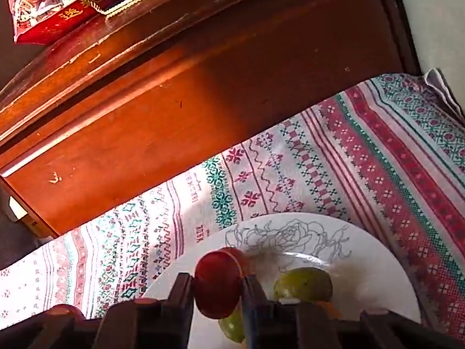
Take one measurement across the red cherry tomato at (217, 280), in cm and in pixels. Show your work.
Physical size ≈ 2.4 cm
Opposite edges: (212, 318), (221, 250)
Size in the image = √((221 − 212)² + (318 − 250)²) = 69 px
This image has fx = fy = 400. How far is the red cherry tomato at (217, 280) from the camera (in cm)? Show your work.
Distance from the camera = focal length × physical size ÷ size in the image = 400 × 2.4 ÷ 69 = 13.9 cm
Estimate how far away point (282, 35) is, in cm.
32.9
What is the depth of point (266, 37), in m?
0.329
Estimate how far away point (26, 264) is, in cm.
43.4
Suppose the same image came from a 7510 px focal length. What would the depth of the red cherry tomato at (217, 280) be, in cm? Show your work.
Distance from the camera = focal length × physical size ÷ size in the image = 7510 × 2.4 ÷ 69 = 261.2 cm
